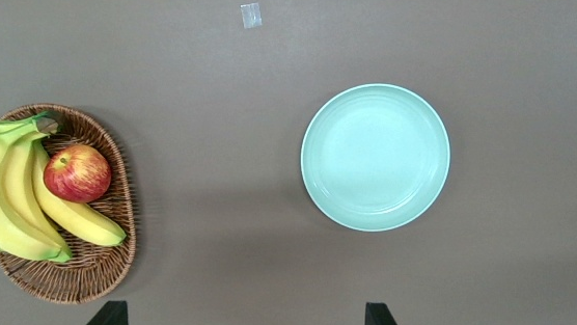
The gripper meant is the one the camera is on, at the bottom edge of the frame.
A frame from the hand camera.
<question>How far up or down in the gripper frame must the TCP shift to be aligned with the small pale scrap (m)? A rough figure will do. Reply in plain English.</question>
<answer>In the wrist camera image, the vertical offset of the small pale scrap from the gripper's pointing line is 0.21 meters up.</answer>
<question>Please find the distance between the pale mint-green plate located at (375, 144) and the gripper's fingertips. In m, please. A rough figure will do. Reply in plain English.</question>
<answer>The Euclidean distance from the gripper fingertips to the pale mint-green plate is 0.42 meters.</answer>
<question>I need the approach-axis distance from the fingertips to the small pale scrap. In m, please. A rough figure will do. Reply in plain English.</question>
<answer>Depth-wise, along the approach, the small pale scrap lies in front of the fingers by 0.39 meters.</answer>
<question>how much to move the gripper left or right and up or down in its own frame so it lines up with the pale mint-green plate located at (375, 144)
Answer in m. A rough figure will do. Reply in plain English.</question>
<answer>To center the pale mint-green plate located at (375, 144) on the tool axis, the gripper moves 0.15 meters right and 0.05 meters up.</answer>
